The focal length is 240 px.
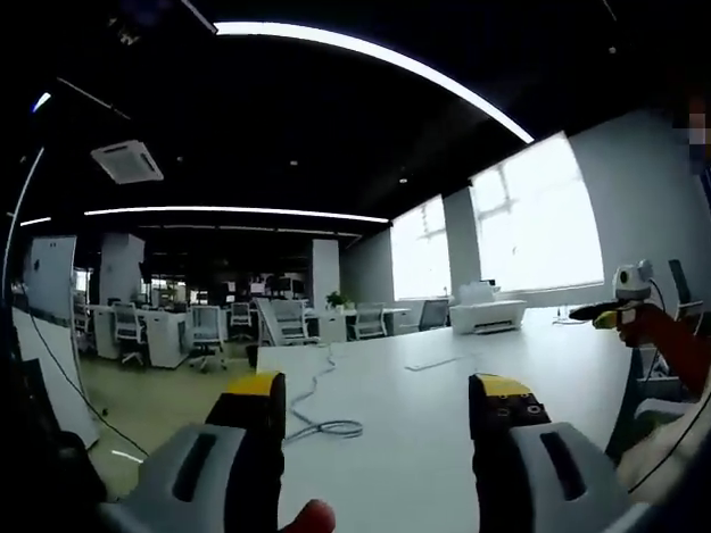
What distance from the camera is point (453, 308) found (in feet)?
4.11

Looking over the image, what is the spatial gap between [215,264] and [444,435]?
568.9 cm

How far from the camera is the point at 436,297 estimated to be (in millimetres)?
3888

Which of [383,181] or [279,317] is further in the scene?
[383,181]

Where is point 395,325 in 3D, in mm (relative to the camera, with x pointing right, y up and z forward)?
(615, -925, 3631)

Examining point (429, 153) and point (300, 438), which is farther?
point (429, 153)

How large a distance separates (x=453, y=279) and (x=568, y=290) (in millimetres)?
1850

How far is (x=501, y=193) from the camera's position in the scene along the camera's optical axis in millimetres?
2749

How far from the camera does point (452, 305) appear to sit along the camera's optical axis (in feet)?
9.86

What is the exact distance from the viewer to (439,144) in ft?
8.76

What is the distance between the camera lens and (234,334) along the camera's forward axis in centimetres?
473.5

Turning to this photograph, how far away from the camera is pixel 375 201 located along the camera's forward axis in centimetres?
430.8

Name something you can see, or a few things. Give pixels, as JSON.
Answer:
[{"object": "cable", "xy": [320, 425]}]

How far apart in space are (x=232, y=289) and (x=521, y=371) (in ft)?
18.06

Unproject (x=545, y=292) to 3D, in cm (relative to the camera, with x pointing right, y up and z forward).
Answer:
(217.0, -30.5, 210.4)

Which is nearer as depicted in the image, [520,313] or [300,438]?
[300,438]

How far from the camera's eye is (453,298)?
123.45 inches

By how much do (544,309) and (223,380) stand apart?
350.3 centimetres
